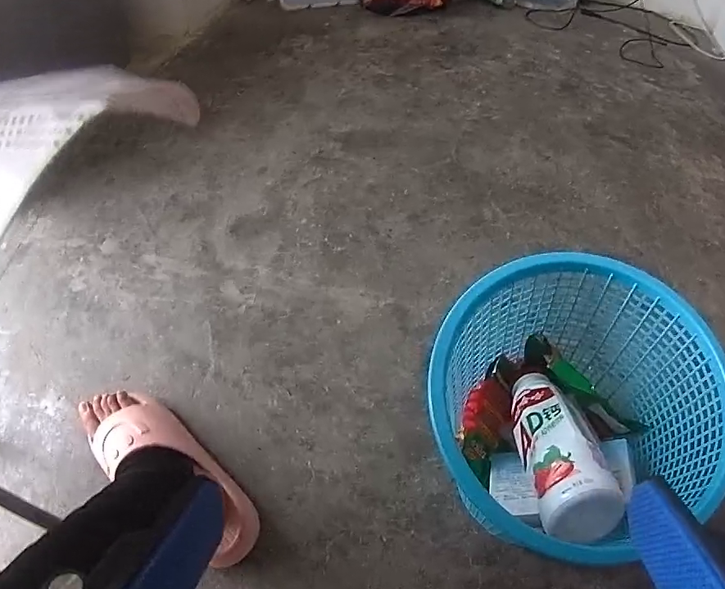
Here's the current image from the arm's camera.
1. please estimate depth for the spot at [204, 32]
Report lengths in m. Answer in JSON.
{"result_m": 1.19}
2. Where along the depth axis is the spot at [608, 427], counting from the camera? Report lengths in m. Answer in JSON.
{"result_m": 0.43}
3. Depth reading at the spot at [375, 167]? Report lengths in m. Answer in JSON.
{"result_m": 0.81}
4. Which has the larger depth value, the spot at [419, 420] or the spot at [619, 73]? Answer in JSON.
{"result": "spot at [619, 73]"}
